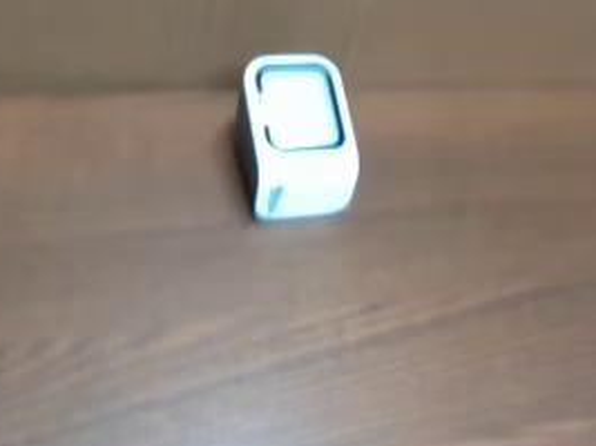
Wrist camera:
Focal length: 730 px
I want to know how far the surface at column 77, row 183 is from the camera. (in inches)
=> about 24.3 in
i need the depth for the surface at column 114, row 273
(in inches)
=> about 22.6 in
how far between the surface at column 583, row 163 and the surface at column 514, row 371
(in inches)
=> about 11.2 in
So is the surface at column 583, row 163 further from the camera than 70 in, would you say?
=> no
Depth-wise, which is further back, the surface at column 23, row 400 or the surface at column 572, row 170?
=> the surface at column 572, row 170
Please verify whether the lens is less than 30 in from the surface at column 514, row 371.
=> yes
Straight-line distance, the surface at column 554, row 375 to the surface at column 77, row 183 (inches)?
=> about 16.9 in
